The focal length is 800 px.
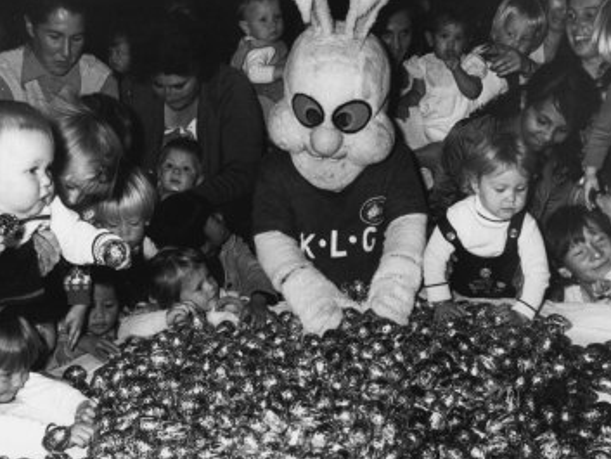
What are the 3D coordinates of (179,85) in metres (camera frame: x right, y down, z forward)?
(-0.26, -0.30, 1.63)

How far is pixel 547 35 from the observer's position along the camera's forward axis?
5.99ft

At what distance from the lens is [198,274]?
5.04 feet

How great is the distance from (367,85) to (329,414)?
0.56 meters

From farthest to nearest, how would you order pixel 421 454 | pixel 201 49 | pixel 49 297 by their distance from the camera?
pixel 201 49, pixel 49 297, pixel 421 454

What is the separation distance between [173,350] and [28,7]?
66 cm

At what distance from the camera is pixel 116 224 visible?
1408mm

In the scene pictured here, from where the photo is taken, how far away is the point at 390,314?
1.38 meters

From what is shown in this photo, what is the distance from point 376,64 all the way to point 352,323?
44 cm

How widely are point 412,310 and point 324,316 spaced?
18 cm

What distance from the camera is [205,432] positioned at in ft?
3.80

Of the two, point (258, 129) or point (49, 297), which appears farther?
point (258, 129)

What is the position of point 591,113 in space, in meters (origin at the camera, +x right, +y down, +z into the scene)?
(0.57, -0.23, 1.64)

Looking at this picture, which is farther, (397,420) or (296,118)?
(296,118)

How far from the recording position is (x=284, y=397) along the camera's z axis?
3.94 feet

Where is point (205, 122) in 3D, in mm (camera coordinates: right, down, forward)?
(-211, -225, 1669)

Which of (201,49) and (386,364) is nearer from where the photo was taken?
(386,364)

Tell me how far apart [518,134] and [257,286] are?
645 mm

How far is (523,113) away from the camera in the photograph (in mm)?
1738

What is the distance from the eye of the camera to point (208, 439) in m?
1.15

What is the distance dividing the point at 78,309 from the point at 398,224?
604 mm

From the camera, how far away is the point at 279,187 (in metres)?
1.48

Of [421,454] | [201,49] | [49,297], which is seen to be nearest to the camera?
[421,454]
